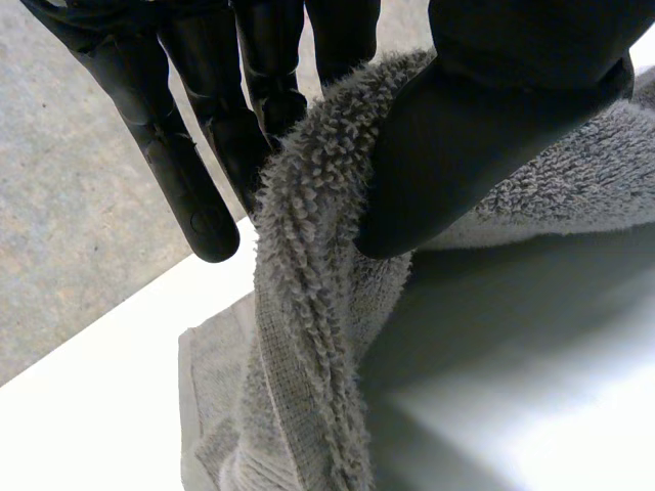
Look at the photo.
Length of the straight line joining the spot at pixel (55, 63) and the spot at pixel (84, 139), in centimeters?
11.4cm

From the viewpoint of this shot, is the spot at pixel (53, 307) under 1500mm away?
yep

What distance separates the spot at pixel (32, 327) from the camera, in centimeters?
63.4cm

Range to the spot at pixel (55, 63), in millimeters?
604mm

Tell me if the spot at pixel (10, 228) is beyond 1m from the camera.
nope

